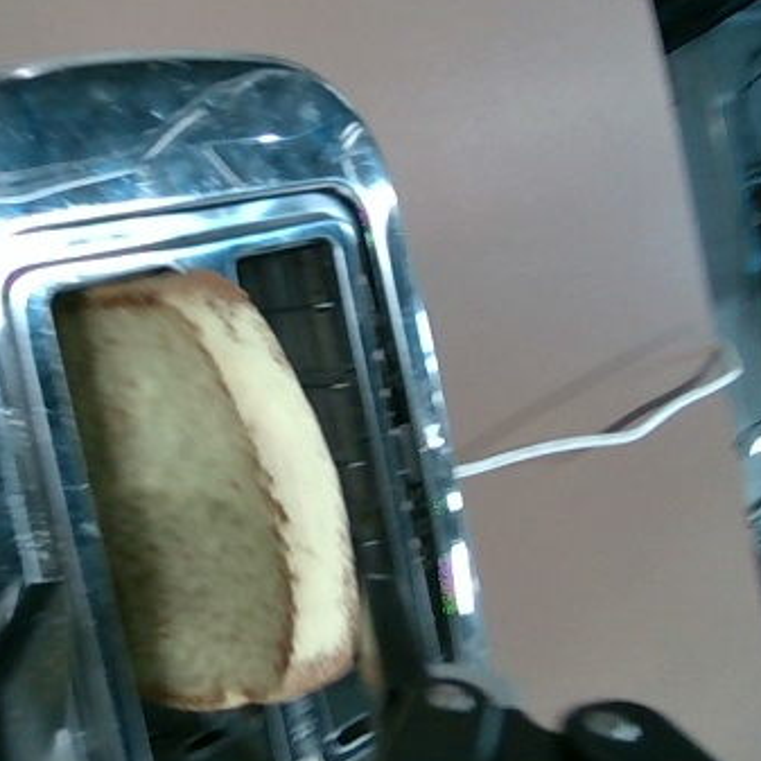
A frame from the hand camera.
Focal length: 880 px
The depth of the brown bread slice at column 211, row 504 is 19.2 cm.
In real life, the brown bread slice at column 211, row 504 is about 10.0 cm long.
